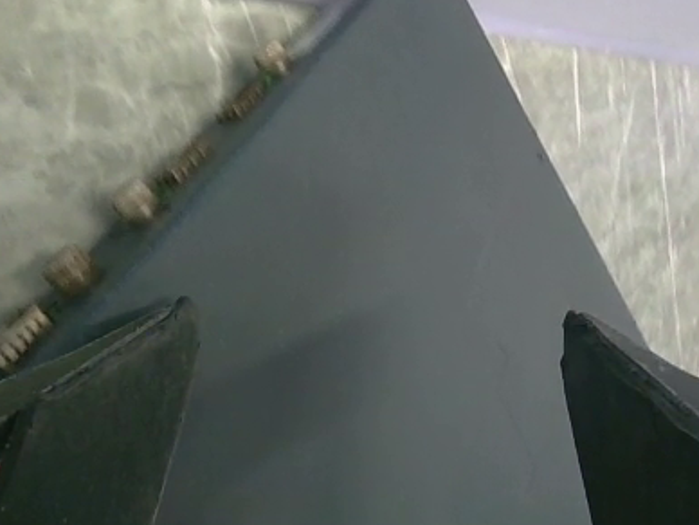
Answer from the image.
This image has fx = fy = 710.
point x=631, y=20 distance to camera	433 millimetres.
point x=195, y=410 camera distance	159 millimetres.
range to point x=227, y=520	160 millimetres.
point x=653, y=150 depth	517 millimetres.
